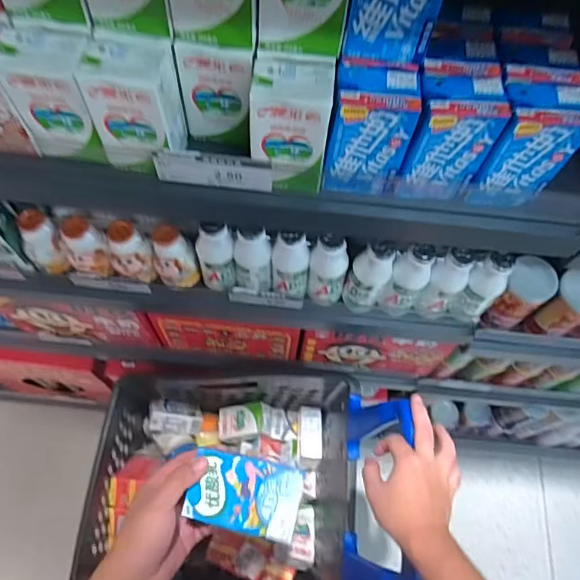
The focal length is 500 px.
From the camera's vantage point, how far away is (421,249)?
1.926ft

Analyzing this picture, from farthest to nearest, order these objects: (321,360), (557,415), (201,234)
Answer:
(557,415)
(321,360)
(201,234)

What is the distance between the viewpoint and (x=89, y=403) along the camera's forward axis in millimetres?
1282

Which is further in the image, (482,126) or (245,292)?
(245,292)

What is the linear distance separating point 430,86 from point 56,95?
0.296 meters

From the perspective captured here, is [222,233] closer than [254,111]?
No

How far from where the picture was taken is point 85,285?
704 millimetres

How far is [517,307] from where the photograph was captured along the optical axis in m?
0.671

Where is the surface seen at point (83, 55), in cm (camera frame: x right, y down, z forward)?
(-15.8, -17.9, 38.3)

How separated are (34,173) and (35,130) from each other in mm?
268

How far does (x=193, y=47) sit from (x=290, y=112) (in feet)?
0.315

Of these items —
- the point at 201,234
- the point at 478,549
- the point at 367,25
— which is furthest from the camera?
the point at 478,549

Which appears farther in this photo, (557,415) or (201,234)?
(557,415)

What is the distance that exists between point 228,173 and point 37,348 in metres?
0.809

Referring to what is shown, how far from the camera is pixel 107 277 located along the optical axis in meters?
0.686

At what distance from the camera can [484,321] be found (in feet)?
2.425

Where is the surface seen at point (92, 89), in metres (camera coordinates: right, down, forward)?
(-0.152, -0.155, 0.385)

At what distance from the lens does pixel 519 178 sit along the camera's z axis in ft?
1.424

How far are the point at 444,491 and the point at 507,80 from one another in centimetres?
41.4

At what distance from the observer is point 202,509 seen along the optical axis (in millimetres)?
466

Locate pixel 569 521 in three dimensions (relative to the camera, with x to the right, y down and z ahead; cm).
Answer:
(72.6, 60.1, 130.1)

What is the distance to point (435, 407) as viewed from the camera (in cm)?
118.9

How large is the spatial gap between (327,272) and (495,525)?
1021mm
